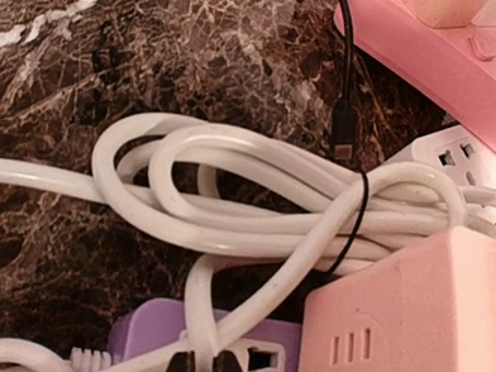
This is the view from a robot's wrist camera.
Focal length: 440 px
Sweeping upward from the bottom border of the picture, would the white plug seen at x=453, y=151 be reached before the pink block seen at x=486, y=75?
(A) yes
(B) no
(A) yes

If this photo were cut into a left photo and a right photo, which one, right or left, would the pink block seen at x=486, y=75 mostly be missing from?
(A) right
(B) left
(B) left

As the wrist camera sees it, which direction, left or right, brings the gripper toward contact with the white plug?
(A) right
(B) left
(A) right

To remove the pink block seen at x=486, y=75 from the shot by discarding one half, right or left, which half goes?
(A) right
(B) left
(A) right

